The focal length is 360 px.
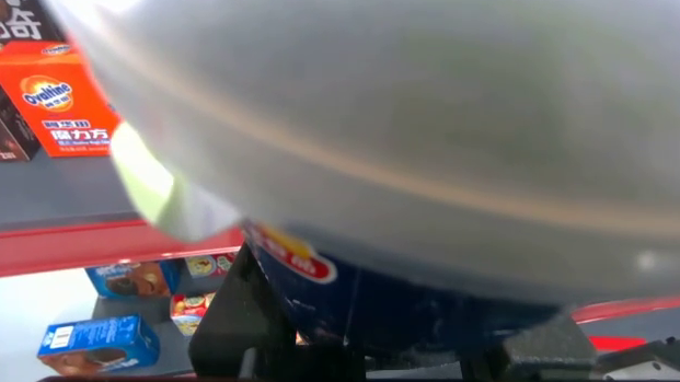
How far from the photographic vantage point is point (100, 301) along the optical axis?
2.068 feet

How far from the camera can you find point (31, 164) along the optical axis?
1.094ft

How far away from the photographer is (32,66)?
28.1cm

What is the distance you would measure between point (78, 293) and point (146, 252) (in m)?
0.541

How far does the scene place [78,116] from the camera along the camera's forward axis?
0.315 metres

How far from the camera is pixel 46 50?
0.956ft

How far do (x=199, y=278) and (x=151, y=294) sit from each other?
0.083 metres

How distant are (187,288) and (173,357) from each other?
0.114 metres

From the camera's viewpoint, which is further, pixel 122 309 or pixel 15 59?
pixel 122 309

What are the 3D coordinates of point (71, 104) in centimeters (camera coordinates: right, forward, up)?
(-22.8, 30.6, 7.4)

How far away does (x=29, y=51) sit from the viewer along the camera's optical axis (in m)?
0.289

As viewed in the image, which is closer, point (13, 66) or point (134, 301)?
point (13, 66)

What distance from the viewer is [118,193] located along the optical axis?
0.319m

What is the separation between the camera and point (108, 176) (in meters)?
0.331

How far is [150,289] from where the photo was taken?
0.626 metres

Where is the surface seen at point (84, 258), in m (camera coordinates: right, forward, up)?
(-0.216, 0.303, -0.057)

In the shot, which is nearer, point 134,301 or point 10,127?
point 10,127

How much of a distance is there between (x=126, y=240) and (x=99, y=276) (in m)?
0.382

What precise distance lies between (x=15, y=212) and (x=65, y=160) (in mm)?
66

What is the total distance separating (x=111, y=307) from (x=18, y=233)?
40.3 centimetres

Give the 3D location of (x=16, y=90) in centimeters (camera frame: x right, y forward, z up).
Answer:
(-26.1, 29.1, 8.1)
